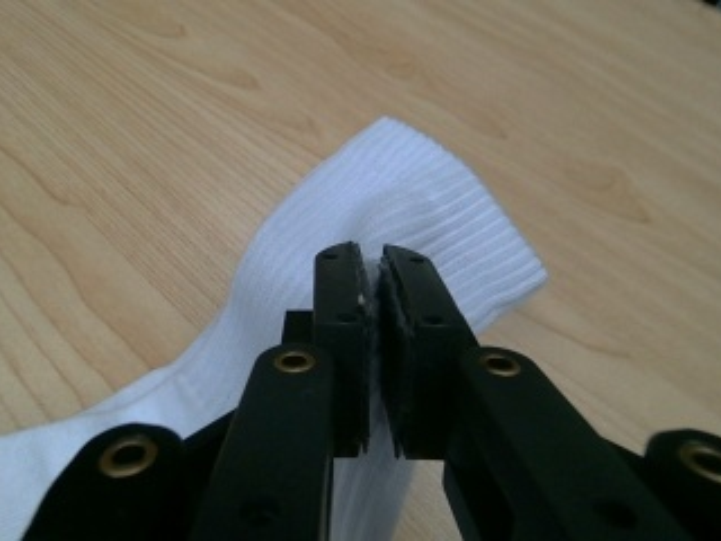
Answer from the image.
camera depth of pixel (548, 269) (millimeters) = 187
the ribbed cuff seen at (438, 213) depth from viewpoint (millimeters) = 132
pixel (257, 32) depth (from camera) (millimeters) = 234
